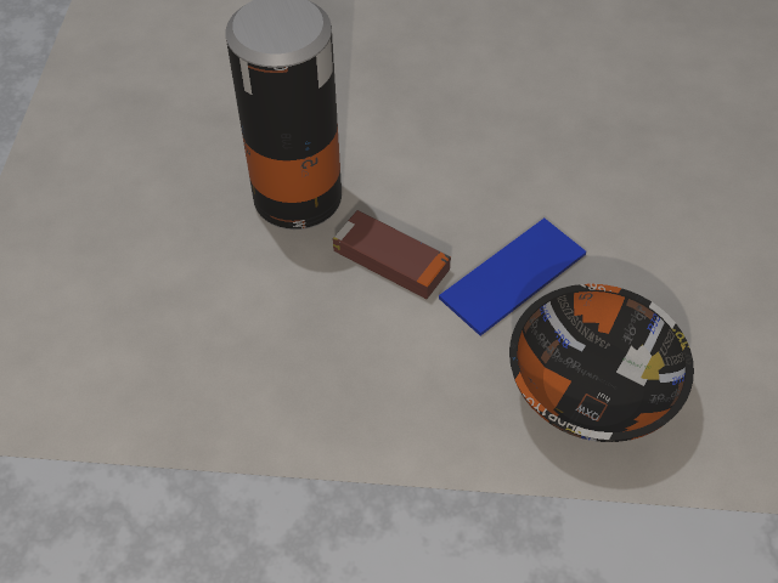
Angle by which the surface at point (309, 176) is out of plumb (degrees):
0°
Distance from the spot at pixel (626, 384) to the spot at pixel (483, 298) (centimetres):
9.2 centimeters
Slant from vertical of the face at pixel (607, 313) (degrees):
36°
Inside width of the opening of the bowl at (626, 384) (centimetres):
8.4 centimeters
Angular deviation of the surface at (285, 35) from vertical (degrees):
90°
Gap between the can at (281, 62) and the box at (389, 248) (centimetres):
1.4 centimeters
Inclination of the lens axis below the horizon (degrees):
54°
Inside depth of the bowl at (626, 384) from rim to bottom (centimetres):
2.4 centimeters
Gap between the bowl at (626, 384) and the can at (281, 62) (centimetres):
13.6 centimeters
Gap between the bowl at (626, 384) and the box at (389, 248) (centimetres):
6.0 centimeters
